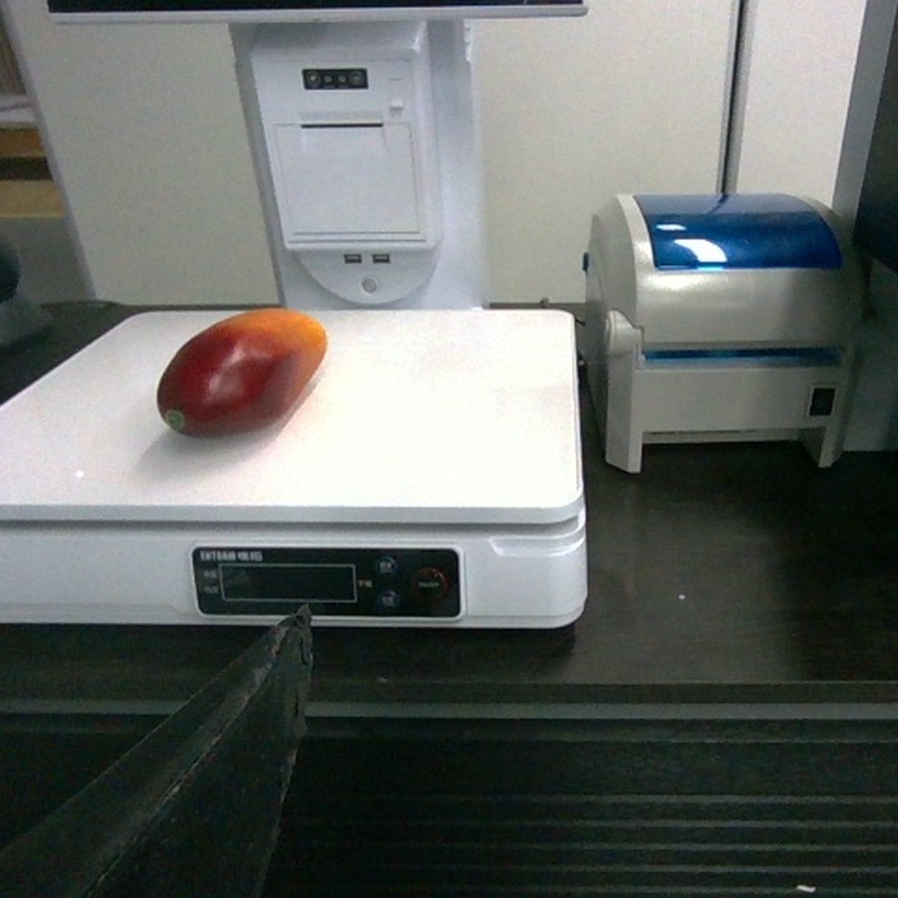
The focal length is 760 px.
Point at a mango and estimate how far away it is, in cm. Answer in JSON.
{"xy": [240, 369], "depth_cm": 38.9}
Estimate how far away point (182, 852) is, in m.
0.07
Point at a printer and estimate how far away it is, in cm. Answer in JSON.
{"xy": [734, 330], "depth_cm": 49.7}
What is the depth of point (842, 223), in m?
0.52
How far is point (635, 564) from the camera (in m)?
0.46
